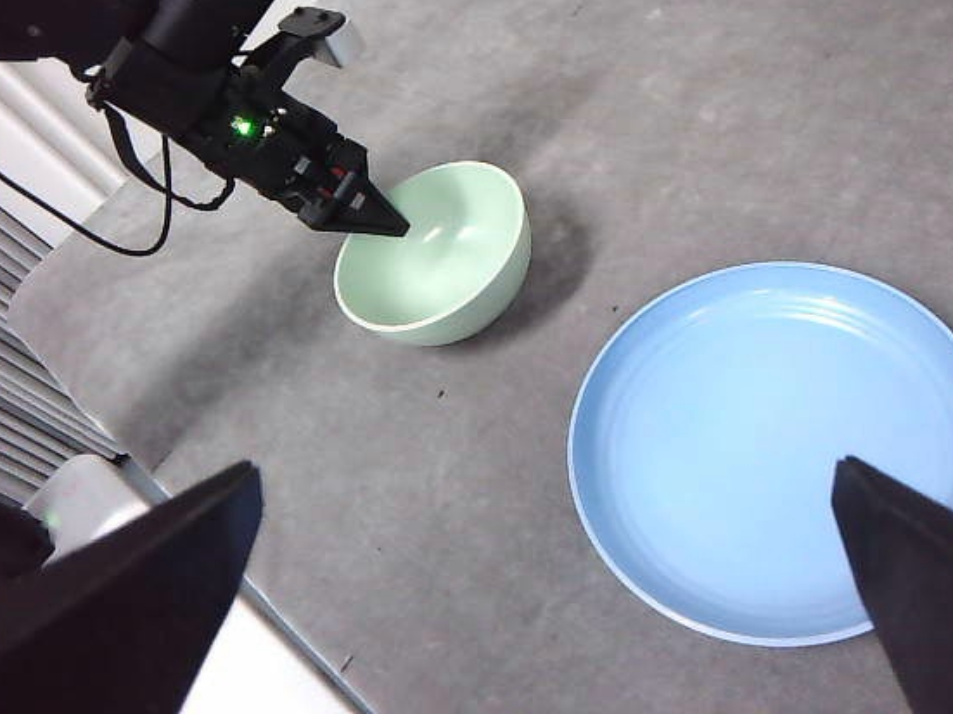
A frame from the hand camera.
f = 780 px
(1) Pushing it toward the image centre, which direction does the blue plate near (727, 398) go: left or right?
1: right
2: left
Solution: 2
(2) If you guide a person facing the camera toward the blue plate near (727, 398) by clock directions, with 12 straight ahead, is it closer to 9 o'clock or 3 o'clock?
1: 9 o'clock
2: 3 o'clock
Solution: 1
